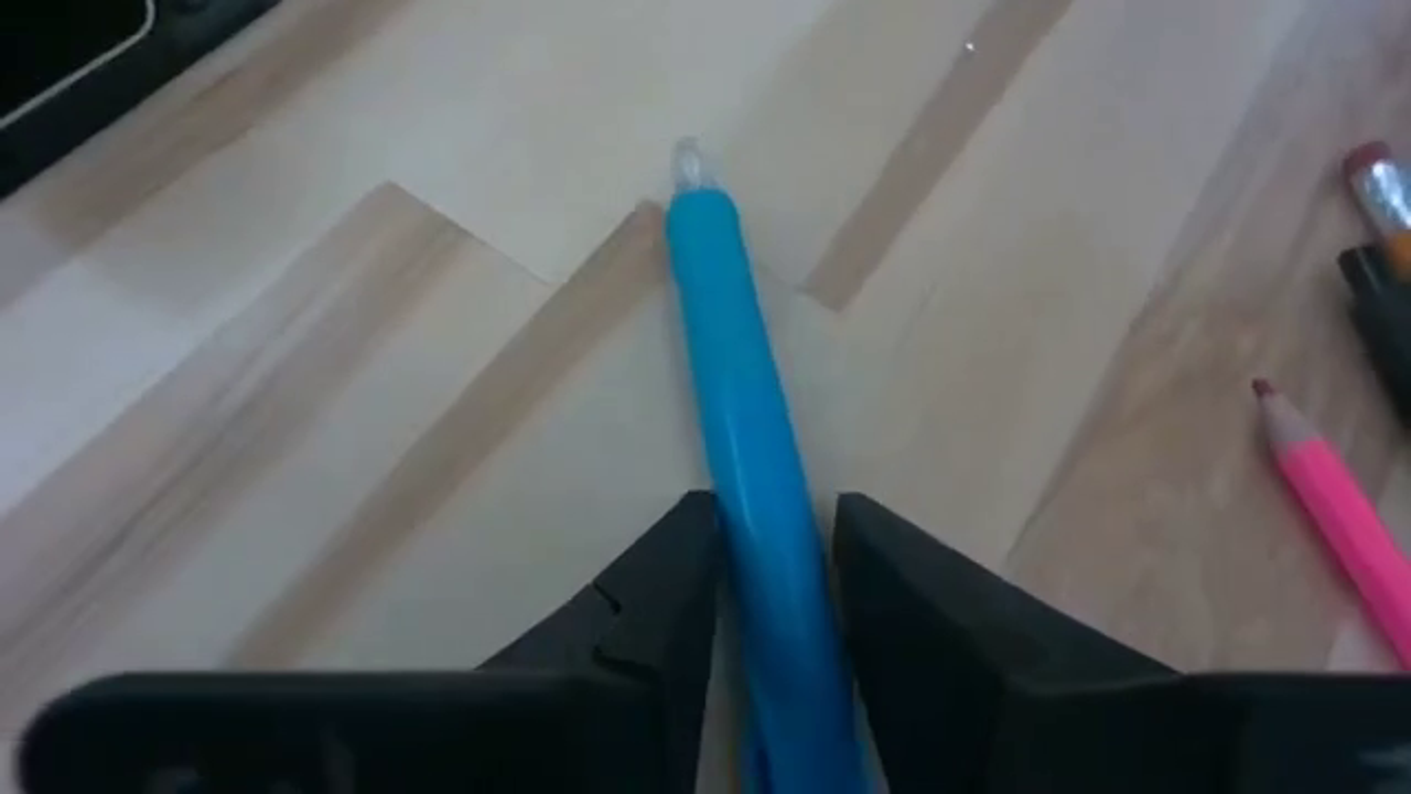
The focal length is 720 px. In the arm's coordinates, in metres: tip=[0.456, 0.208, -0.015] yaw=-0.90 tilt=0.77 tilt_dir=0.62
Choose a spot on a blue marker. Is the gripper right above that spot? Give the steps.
Blue marker: at (746, 444)
Going straight down, the gripper lands at: (778, 525)
Gap right in the picture ≈ -0.006 m
Gap up in the picture ≈ 0.006 m
Picture right, in the arm's axes = (cos(yaw), sin(yaw)) = (cos(-0.90), sin(-0.90)) = (0.622, -0.783)
Picture up, in the arm's axes = (-sin(yaw), cos(yaw)) = (0.783, 0.622)
Move = gap right × picture right + gap up × picture up = -0.006 × (0.622, -0.783) + 0.006 × (0.783, 0.622) = (0.001, 0.008) m
New position = tip + move = (0.456, 0.208) + (0.001, 0.008) = (0.457, 0.216) m
Distance to move = √(0.001² + 0.008²) = 0.008 m
Lined up (within 0.02 m)? 0.008 < 0.02, so yes
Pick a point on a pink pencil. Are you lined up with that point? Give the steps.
Pink pencil: at (1348, 519)
Going straight down, the gripper lands at: (778, 525)
Gap right in the picture ≈ 0.080 m
Gap up in the picture ≈ -0.001 m
Picture right, in the arm's axes = (cos(yaw), sin(yaw)) = (cos(-0.90), sin(-0.90)) = (0.622, -0.783)
Picture up, in the arm's axes = (-sin(yaw), cos(yaw)) = (0.783, 0.622)
Move = gap right × picture right + gap up × picture up = 0.080 × (0.622, -0.783) + (-0.001) × (0.783, 0.622) = (0.049, -0.063) m
New position = tip + move = (0.456, 0.208) + (0.049, -0.063) = (0.505, 0.145) m
Distance to move = √(0.049² + (-0.063)²) = 0.080 m
Lined up (within 0.02 m)? 0.080 ≥ 0.02, so no
